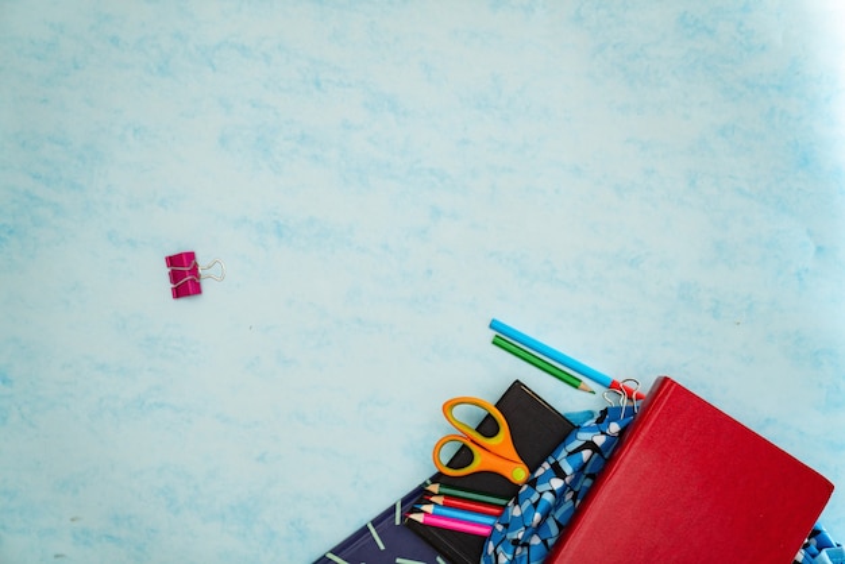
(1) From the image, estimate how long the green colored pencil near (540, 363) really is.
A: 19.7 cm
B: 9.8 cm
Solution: B
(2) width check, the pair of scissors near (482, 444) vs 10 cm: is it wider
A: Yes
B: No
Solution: B
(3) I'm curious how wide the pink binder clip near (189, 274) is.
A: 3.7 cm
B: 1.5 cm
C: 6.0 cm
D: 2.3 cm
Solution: A
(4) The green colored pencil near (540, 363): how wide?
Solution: 0.8 cm
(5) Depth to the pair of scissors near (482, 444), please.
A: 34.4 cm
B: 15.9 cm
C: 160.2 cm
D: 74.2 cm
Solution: D
